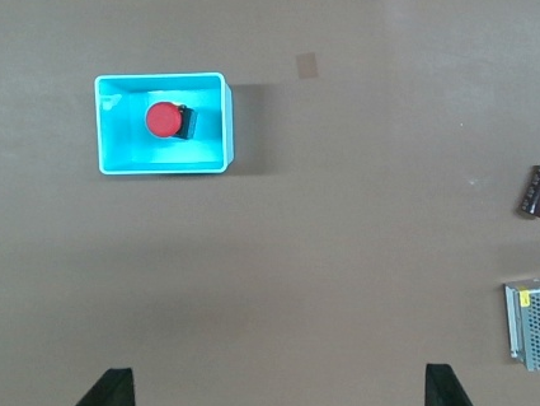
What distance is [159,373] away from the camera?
660 mm

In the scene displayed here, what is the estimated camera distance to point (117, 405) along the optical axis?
0.143m

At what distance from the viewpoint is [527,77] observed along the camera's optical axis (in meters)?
0.560

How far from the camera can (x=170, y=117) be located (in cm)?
53.9

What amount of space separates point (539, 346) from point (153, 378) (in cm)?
48.8

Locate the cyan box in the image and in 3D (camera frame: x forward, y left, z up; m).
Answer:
(226, 122), at (0.559, 0.048, 0.090)

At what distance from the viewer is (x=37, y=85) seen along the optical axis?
635mm

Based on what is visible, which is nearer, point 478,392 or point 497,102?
point 497,102

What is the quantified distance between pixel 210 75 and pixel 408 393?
0.461 metres

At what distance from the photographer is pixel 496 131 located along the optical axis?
1.876ft

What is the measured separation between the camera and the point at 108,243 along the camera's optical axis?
0.648 meters

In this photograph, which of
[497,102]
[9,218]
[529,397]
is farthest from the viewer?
[9,218]

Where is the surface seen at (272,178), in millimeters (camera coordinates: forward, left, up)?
(613, -4, 30)

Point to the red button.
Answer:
(164, 117)

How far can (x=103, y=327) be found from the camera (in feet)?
2.171

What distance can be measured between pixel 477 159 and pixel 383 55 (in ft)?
0.559

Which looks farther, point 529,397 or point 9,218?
point 9,218

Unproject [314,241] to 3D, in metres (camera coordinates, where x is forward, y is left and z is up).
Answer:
(0.615, -0.056, -0.047)

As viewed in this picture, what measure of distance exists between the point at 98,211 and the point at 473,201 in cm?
46.9
